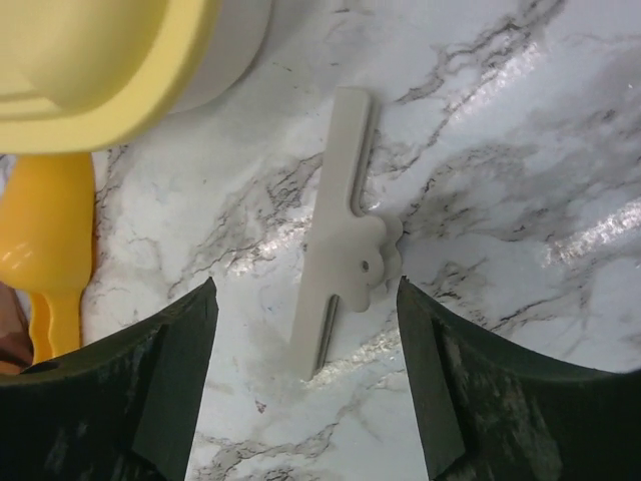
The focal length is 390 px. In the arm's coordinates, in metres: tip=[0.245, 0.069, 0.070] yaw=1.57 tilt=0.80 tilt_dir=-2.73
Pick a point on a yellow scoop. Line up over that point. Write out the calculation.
Yellow scoop: pixel (47, 197)
Spot straight below the gripper: (341, 272)
Error right in the picture: about -0.180 m
Error up in the picture: about 0.035 m
Picture right, in the arm's axes = (cos(yaw), sin(yaw)) = (cos(1.57), sin(1.57)) = (0.001, 1.000)
Picture up, in the arm's axes = (-sin(yaw), cos(yaw)) = (-1.000, 0.001)
Move = error right * picture right + error up * picture up = -0.180 * (0.001, 1.000) + 0.035 * (-1.000, 0.001) = (-0.035, -0.180) m
New position = tip + move = (0.245, 0.069) + (-0.035, -0.180) = (0.210, -0.111) m
Distance to move = sqrt((-0.035)^2 + (-0.180)^2) = 0.183 m
Lined up before moving (within 0.02 m)? 0.183 >= 0.02, so no
